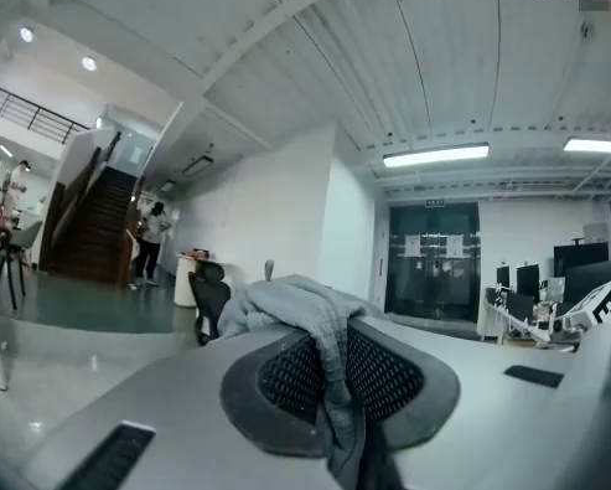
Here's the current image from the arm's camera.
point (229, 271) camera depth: 2.72 m
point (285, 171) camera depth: 2.32 m
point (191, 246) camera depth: 3.87 m
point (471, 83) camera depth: 0.94 m
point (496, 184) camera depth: 2.31 m
